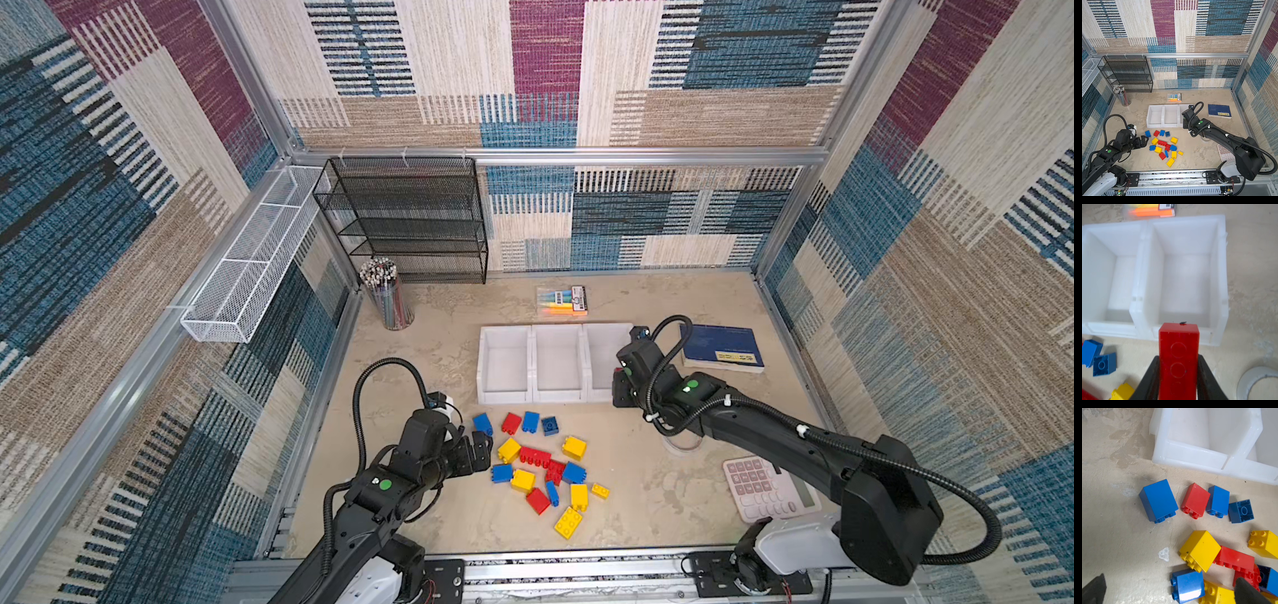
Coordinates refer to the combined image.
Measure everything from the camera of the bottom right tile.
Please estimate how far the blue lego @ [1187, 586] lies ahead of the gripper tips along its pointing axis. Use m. 0.052 metres
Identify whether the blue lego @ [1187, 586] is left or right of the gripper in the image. Right
